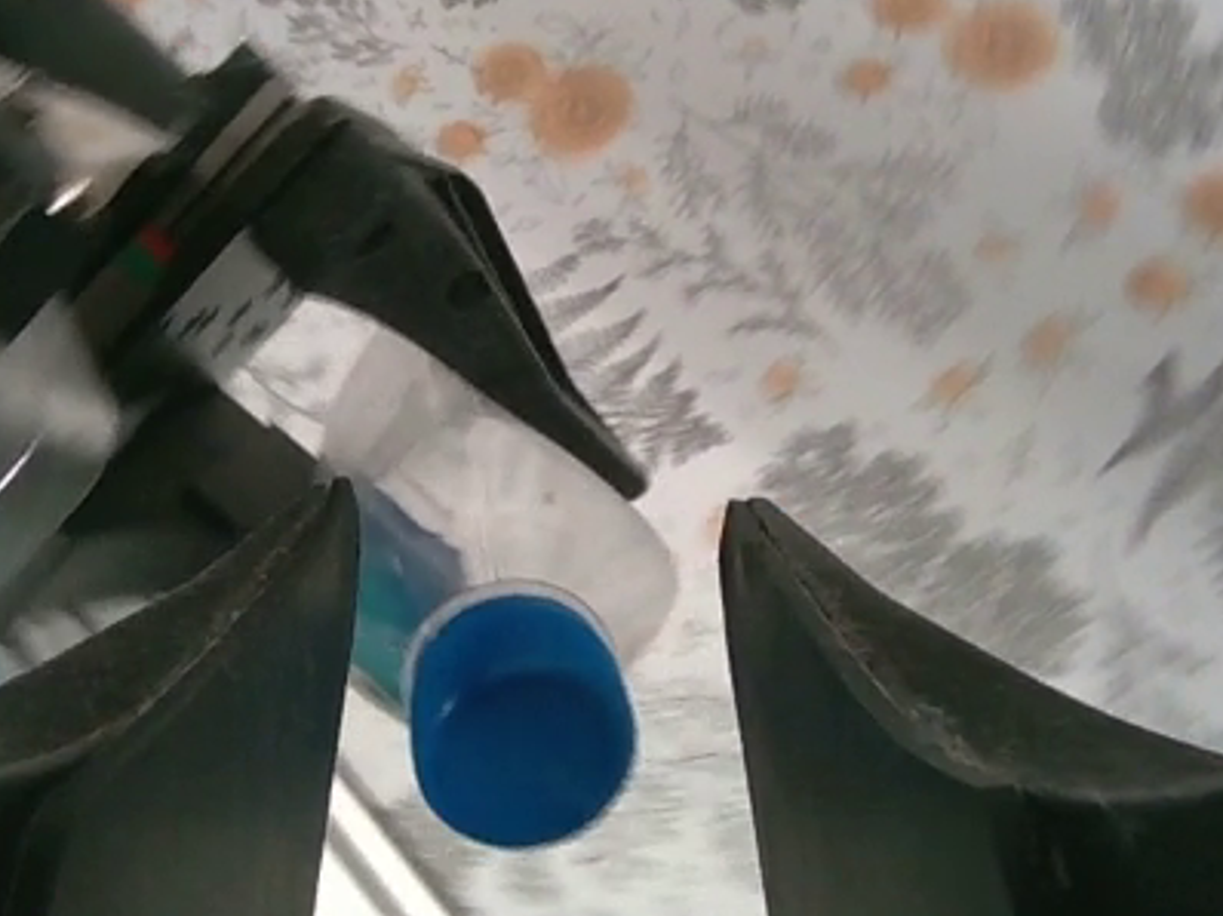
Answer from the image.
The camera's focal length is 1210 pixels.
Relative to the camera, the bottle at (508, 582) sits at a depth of 18.2 centimetres.
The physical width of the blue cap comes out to 2.9 centimetres.
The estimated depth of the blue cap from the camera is 15.5 centimetres.
